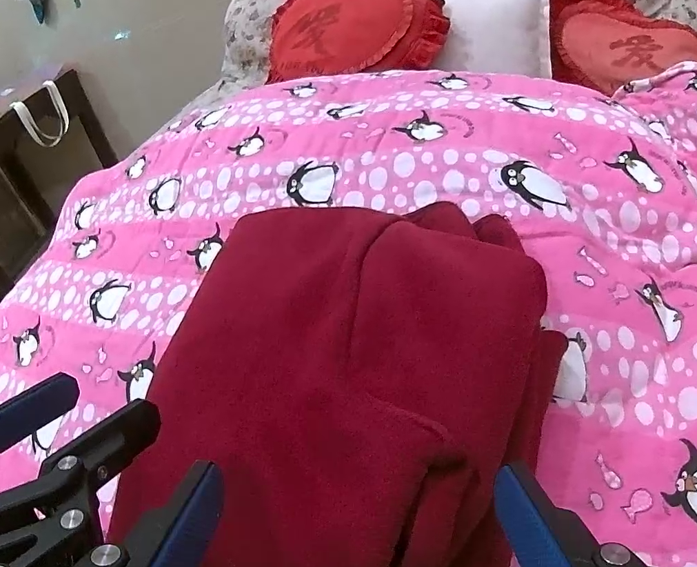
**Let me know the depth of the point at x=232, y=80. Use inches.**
41in

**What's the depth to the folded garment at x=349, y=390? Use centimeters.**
17cm

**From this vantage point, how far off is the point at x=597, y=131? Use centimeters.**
31cm

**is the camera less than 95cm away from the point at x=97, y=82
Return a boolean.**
false

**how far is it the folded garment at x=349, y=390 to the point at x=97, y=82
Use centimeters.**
195cm

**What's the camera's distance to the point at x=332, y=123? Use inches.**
17in

